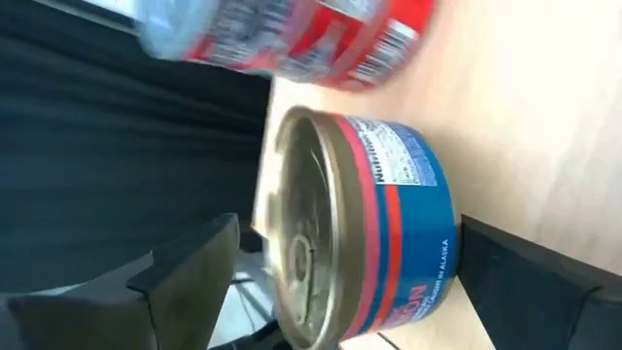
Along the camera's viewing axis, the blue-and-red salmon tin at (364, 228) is 3.1 inches out.
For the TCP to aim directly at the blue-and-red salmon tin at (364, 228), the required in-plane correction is 0.1 inches right and 0.6 inches up.
